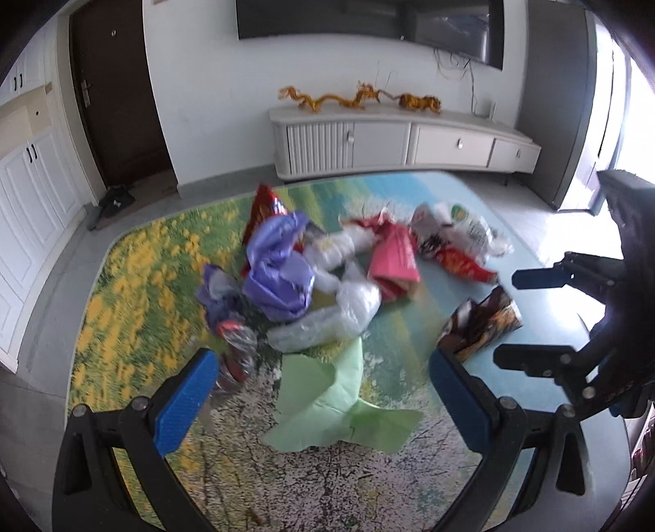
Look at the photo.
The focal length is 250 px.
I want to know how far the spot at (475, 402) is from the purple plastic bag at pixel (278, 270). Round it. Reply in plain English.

It comes to 14 cm.

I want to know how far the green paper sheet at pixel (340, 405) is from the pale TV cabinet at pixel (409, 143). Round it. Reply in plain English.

It comes to 126 cm.

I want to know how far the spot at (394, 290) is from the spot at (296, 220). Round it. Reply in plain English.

It comes to 10 cm.

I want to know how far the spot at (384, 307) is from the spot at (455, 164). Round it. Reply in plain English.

It comes to 137 cm.

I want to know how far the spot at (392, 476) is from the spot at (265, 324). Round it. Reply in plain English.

It comes to 15 cm.

